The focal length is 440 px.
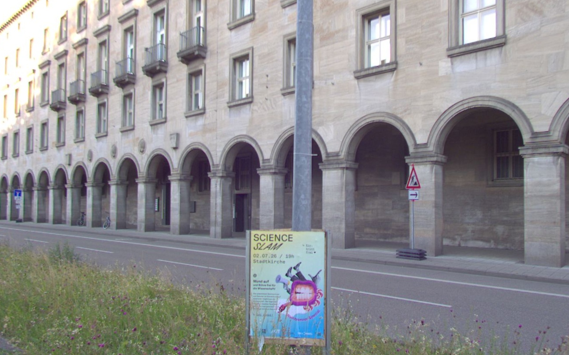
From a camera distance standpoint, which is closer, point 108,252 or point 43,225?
point 108,252

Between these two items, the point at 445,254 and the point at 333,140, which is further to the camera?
the point at 333,140

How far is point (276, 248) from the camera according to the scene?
17683 mm

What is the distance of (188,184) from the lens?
24.7m

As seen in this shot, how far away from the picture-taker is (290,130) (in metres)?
18.8

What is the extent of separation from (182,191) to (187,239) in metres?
3.09

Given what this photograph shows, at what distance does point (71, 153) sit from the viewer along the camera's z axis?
112 ft

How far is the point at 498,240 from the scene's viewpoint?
16153 mm

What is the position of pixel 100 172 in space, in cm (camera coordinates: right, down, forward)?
(-1337, -34, 3180)

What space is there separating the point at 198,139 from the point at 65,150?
17411mm

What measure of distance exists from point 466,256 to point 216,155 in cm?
1284

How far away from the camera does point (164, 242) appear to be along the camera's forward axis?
2177cm

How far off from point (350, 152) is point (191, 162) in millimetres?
10809

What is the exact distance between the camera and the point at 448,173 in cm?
1760

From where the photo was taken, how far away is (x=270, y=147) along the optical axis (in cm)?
1965

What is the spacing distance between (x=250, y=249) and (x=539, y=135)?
10.9m

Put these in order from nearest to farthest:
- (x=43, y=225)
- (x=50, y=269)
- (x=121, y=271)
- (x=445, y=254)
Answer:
(x=50, y=269) → (x=121, y=271) → (x=445, y=254) → (x=43, y=225)

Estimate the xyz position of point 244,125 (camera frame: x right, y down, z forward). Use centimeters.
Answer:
(-191, -237, 2085)

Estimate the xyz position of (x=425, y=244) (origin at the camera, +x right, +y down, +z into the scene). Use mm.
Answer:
(4734, 2183, 14474)

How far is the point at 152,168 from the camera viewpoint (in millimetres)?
26932

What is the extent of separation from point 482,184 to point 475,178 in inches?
12.7

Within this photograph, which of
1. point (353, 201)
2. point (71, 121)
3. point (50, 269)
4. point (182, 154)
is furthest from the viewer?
point (71, 121)

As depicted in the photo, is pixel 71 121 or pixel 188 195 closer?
pixel 188 195
